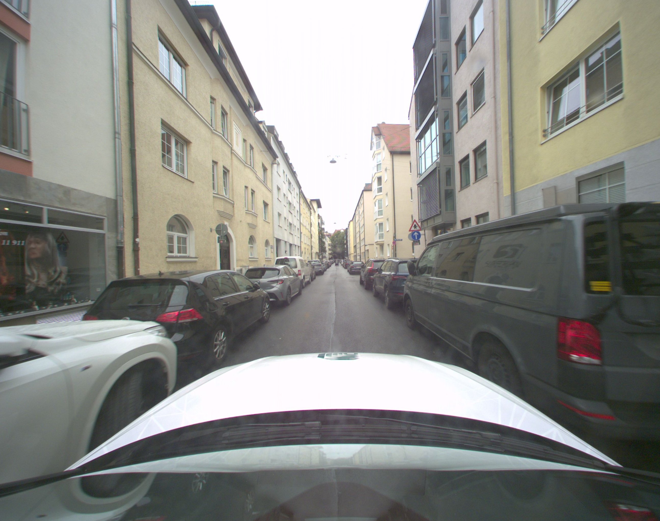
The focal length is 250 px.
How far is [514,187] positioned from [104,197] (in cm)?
1158

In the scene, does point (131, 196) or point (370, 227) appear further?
point (370, 227)

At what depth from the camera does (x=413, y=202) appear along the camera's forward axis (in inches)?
702

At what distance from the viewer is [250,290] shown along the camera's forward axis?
549cm

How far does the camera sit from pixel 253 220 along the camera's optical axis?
17.6 m

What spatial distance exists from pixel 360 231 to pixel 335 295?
153 feet

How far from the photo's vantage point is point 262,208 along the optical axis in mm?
20235

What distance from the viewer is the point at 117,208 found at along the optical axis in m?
6.72

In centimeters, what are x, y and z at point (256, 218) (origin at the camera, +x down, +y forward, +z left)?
(-294, 1809, 576)

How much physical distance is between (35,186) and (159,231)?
3.42 metres

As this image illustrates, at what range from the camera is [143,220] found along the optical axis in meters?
7.69

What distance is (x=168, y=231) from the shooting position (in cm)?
911

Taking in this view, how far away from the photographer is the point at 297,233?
3737 centimetres

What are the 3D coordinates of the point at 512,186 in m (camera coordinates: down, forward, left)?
(-2.24, 7.66, -5.51)

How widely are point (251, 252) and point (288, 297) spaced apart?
1118 cm

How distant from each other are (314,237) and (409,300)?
210 feet

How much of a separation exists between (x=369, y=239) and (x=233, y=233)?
3557 centimetres

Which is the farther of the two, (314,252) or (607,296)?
(314,252)

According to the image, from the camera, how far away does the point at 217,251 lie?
1232cm

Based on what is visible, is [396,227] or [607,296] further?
[396,227]

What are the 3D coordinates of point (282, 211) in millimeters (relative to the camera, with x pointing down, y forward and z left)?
(-5263, 27401, 5770)

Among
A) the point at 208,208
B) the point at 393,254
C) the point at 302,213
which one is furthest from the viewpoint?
the point at 302,213

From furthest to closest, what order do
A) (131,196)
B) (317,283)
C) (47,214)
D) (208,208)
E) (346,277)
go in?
(346,277) → (317,283) → (208,208) → (131,196) → (47,214)
